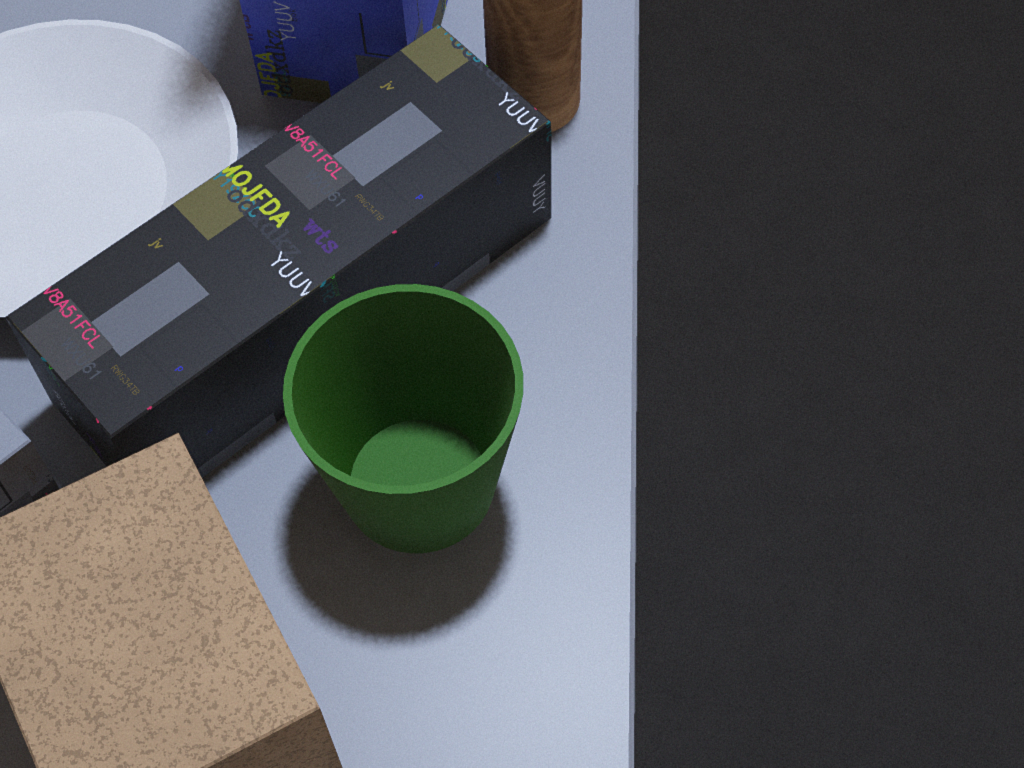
viewer distance to the box at 289,253 ... 61 centimetres
the cup depth estimate ... 64 centimetres
width across the cup ... 8 centimetres
